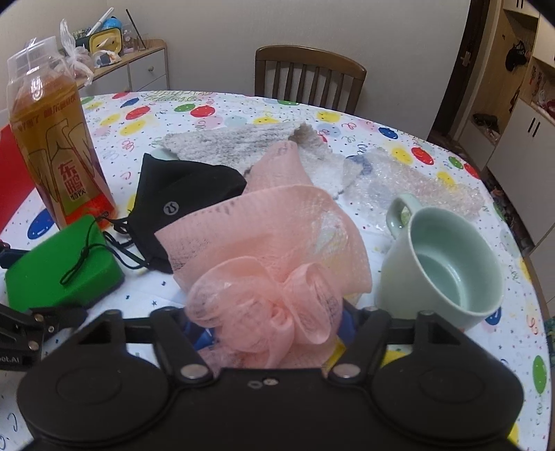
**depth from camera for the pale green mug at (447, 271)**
17.6 cm

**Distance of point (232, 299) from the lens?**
10.4 cm

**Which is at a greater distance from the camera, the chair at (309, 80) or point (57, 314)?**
the chair at (309, 80)

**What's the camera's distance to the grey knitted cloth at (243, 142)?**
28.7 cm

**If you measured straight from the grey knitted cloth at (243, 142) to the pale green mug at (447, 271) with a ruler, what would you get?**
25.1 cm

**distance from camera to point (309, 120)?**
38.9 cm

